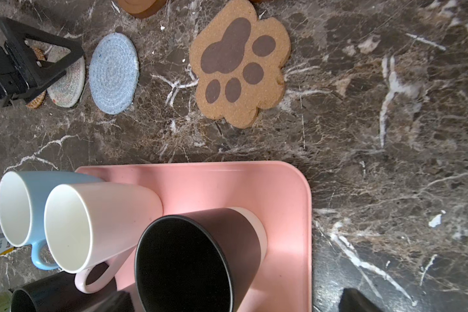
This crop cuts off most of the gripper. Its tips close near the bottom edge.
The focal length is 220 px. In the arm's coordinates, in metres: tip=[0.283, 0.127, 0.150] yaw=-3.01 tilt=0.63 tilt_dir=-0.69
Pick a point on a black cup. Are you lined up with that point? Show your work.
Black cup: at (188, 277)
Where the gripper would land, going straight down: (295, 229)
Gap right in the image ~ -0.091 m
Gap up in the image ~ -0.041 m
Image right, in the arm's axes = (cos(yaw), sin(yaw)) = (cos(-3.01), sin(-3.01)) = (-0.991, -0.131)
Image up, in the arm's axes = (-sin(yaw), cos(yaw)) = (0.131, -0.991)
Move = gap right * image right + gap up * image up = -0.091 * (-0.991, -0.131) + (-0.041) * (0.131, -0.991) = (0.085, 0.053) m
New position = tip + move = (0.283, 0.127) + (0.085, 0.053) = (0.368, 0.180) m
Distance to move = sqrt(0.085**2 + 0.053**2) = 0.100 m
Lined up (within 0.02 m)? 0.100 >= 0.02, so no
